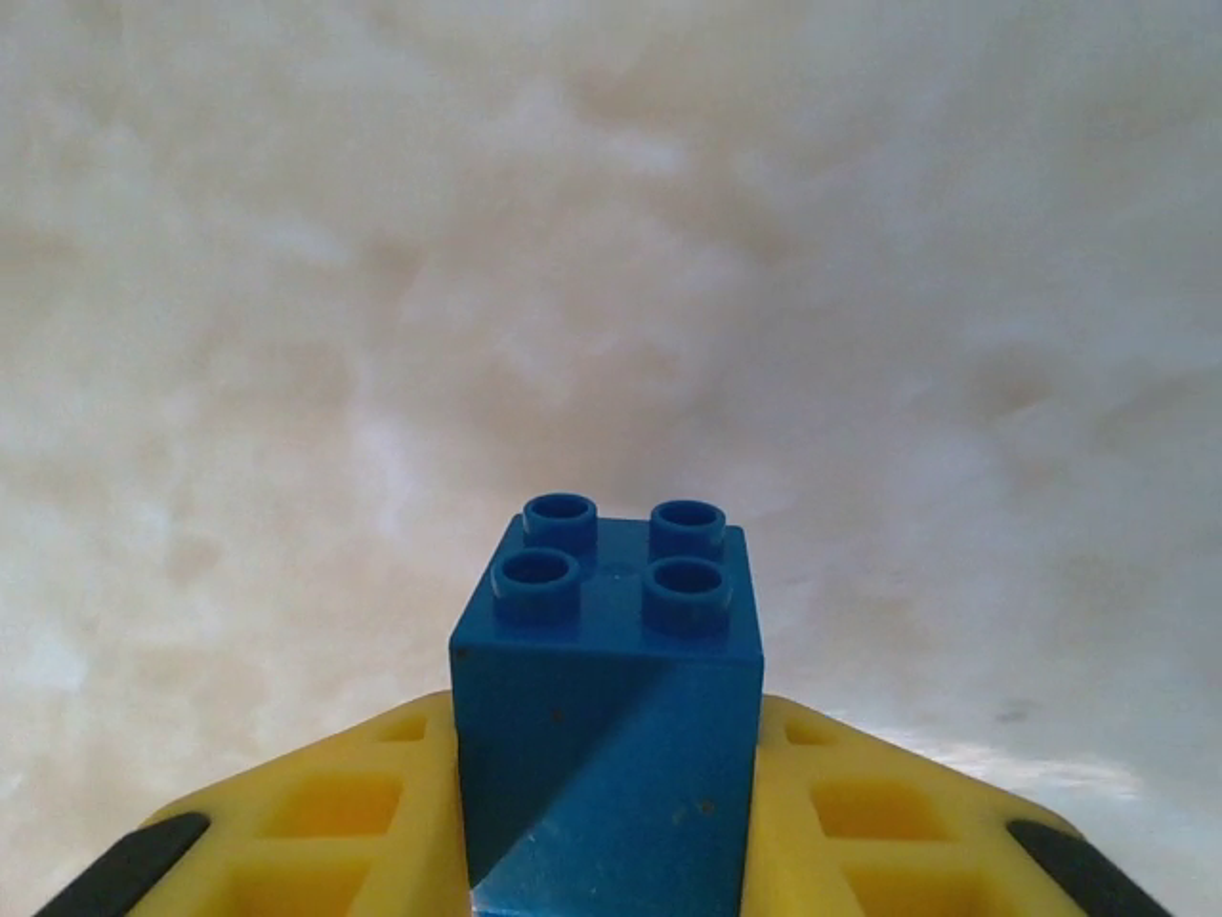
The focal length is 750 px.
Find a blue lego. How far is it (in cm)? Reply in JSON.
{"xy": [608, 654], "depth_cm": 7.3}
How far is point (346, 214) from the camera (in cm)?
14.7
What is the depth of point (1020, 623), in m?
0.152
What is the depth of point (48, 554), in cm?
16.5
